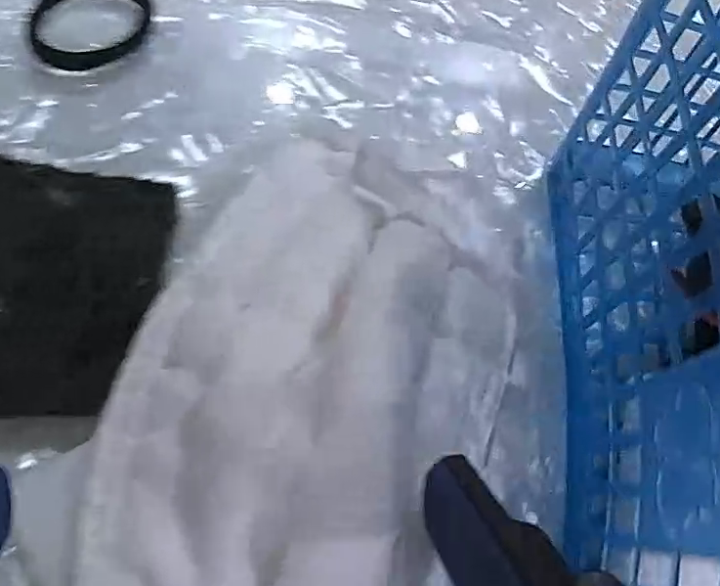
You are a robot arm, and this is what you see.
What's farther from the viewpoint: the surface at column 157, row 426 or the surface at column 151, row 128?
the surface at column 151, row 128
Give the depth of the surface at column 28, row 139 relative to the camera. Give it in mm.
approx. 164 millimeters
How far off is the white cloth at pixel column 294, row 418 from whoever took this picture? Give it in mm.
approx. 138 millimeters
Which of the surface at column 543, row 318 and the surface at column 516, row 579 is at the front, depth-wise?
the surface at column 516, row 579
